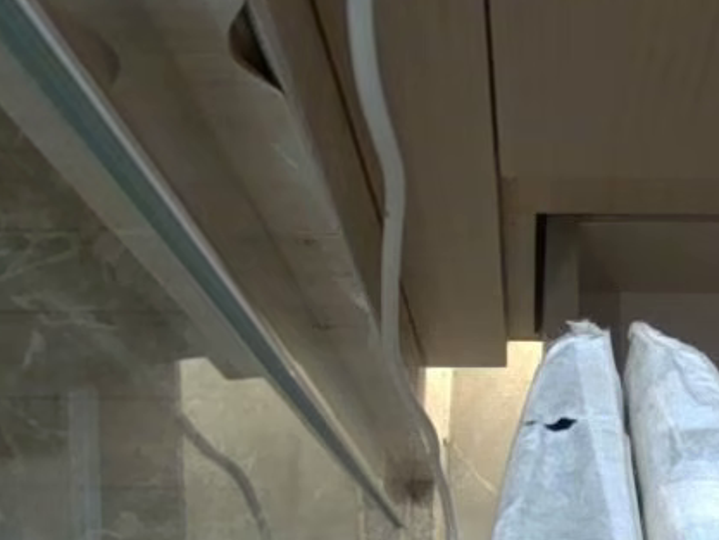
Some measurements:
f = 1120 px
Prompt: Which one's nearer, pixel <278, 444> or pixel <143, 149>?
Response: That's pixel <143, 149>.

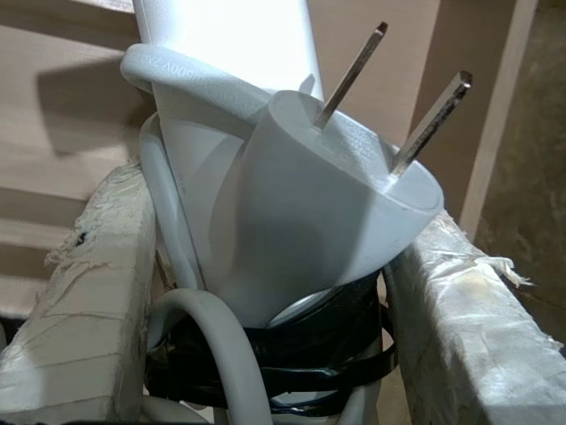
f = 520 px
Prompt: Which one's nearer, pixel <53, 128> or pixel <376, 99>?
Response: That's pixel <53, 128>.

